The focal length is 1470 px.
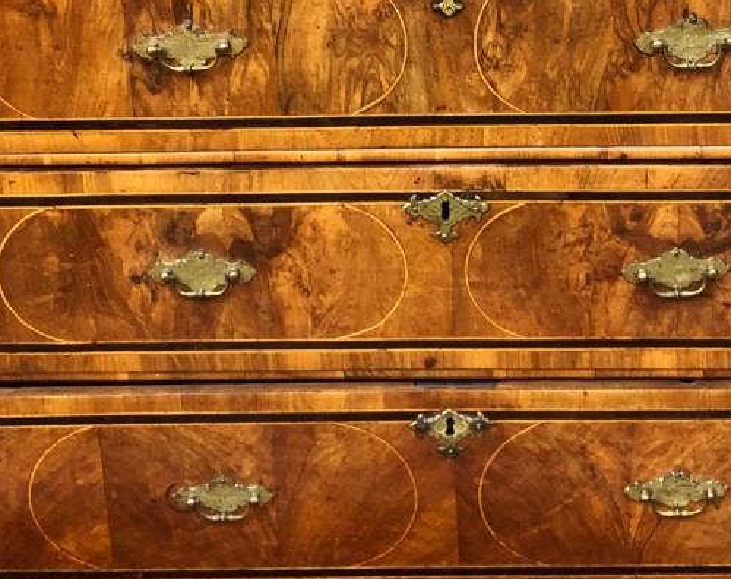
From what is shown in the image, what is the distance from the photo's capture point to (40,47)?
5.10 ft

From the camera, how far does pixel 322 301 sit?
168 centimetres

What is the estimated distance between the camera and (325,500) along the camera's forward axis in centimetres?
179

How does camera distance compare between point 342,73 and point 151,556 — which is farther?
point 151,556

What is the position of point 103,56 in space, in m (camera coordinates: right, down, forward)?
(-0.28, -0.25, 1.56)

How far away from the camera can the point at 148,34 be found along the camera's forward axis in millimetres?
1542

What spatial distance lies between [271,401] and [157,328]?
0.16 m

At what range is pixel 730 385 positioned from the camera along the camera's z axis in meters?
1.70

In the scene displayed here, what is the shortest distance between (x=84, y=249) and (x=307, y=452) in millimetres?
359

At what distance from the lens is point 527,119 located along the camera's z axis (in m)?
1.57

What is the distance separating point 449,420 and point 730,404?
1.07 ft

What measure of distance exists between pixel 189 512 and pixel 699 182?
728 millimetres

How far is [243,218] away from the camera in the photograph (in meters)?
1.64

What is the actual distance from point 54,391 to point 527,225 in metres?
0.59

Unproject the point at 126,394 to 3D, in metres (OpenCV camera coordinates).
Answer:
(-0.28, 0.12, 1.74)

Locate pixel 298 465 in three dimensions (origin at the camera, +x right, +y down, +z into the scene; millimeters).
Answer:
(-79, 210, 1773)

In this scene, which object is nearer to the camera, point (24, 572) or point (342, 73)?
point (342, 73)

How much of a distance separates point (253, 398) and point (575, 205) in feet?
1.44

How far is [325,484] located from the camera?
178 centimetres

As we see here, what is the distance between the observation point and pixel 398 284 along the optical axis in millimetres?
1665
